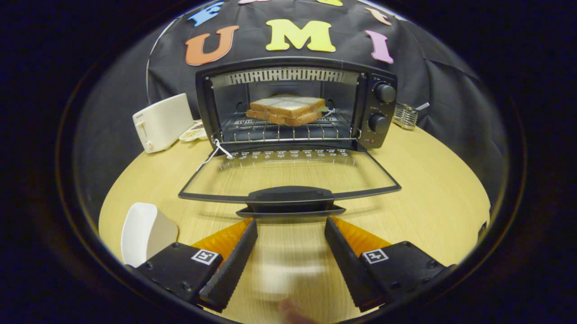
**Depth check: is the spot at pixel (358, 253) in front of the spot at pixel (203, 137) from the camera's point of view? (yes/no)**
yes

**How far does the spot at pixel (208, 186) lie from the point of view of this shot (centimetres)? Leave out the unit.**
19.7

**How far apart are the spot at pixel (203, 137) and the spot at pixel (189, 227) in real space, point to point (centimetres)? Leave out the unit.**
28.1

**Quick one: depth of the spot at pixel (223, 141) (centimetres)? Leave out the unit.**
23.4

**What's the as-the-crow-flies distance from the spot at pixel (358, 253) to the spot at pixel (321, 243) (centimetres)? Leave out the unit.**
6.4

**What's the z-distance of the spot at pixel (189, 227) from the camera (centimetres)? Leave out the unit.**
13.5

**What's the depth to the spot at pixel (321, 243) (centimetres)? Leave out the unit.**
13.0

